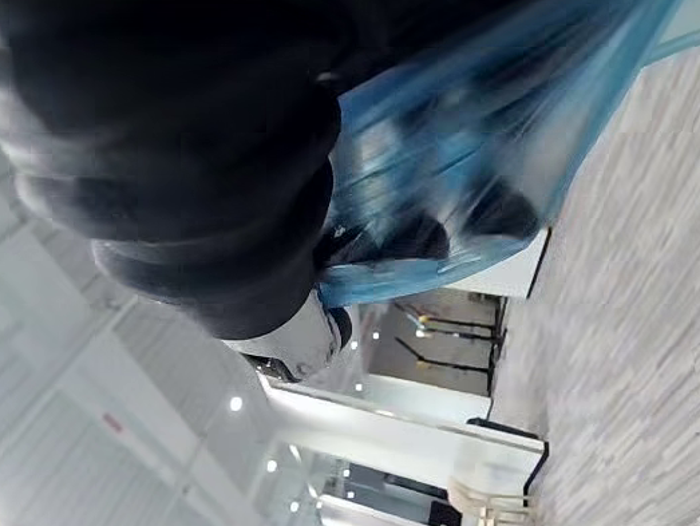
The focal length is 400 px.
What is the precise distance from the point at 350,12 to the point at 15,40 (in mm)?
125

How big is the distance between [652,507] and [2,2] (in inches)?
86.18

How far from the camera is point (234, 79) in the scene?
16.5 cm

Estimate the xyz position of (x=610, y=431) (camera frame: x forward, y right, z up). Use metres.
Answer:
(2.100, 1.378, -0.891)

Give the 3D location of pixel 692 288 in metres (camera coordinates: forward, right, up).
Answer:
(1.610, 1.344, -0.102)

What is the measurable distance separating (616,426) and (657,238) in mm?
959

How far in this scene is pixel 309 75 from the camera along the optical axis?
0.565 feet

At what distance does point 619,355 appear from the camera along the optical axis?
2183 millimetres

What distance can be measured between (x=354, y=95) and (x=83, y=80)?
0.113 metres

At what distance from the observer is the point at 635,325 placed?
206.3 cm

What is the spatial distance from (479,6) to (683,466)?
6.179 feet

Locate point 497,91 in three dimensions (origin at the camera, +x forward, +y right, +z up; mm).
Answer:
(201, 69, 81)

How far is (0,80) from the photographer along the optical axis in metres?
0.138

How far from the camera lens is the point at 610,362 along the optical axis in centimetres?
227.3

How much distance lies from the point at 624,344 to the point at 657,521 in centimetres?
91.1

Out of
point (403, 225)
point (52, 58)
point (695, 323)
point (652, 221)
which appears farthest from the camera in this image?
point (652, 221)

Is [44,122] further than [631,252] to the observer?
No

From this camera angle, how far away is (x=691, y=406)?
144.5 centimetres

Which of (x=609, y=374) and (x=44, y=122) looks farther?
(x=609, y=374)

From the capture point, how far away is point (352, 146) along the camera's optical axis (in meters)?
0.223

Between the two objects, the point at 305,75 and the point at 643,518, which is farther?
the point at 643,518

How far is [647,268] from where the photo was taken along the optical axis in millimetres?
2053

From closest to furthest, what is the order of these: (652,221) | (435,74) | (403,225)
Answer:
1. (435,74)
2. (403,225)
3. (652,221)
